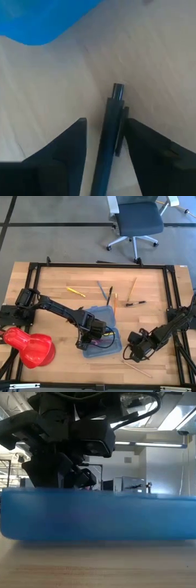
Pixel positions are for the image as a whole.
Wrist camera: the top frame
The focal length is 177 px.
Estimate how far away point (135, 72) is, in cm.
9.5
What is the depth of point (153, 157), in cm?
7.2
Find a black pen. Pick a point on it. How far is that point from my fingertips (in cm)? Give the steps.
Where the fingertips would meet: pixel (110, 128), depth ~ 10.9 cm
Black pen: pixel (109, 131), depth ~ 9.8 cm
Ahead = object depth - fingertip depth = 9.8 - 10.9 = -1.1 cm
Right of the fingertips ~ -0.2 cm
Down from the fingertips ~ 0.0 cm
Straight-line distance = sqrt(ahead**2 + right**2 + down**2) = sqrt((-1.1)**2 + (-0.2)**2 + 0.0**2) = 1.1 cm
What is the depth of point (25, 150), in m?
0.111
